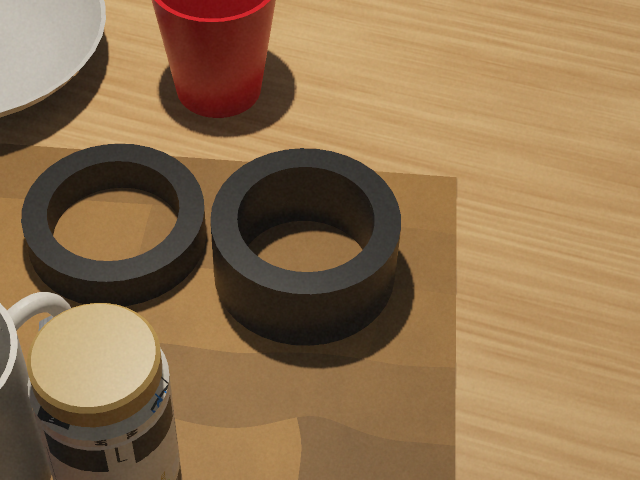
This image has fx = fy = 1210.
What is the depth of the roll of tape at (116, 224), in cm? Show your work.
Physical size ≈ 10.4 cm
Edge pixels: (22, 224), (205, 224)
Apparent size = 205 − 22 = 183 px
Distance from the camera = focal length × physical size ÷ apparent size = 1210 × 10.4 ÷ 183 = 68.8 cm
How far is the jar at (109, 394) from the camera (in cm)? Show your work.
Physical size ≈ 6.0 cm
Edge pixels: (31, 404), (170, 387)
Apparent size = √((170 − 31)² + (404 − 387)²) = 140 px
Distance from the camera = focal length × physical size ÷ apparent size = 1210 × 6.0 ÷ 140 = 51.9 cm
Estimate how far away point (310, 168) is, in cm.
69.6
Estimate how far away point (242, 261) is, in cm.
65.0
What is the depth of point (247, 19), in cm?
71.5
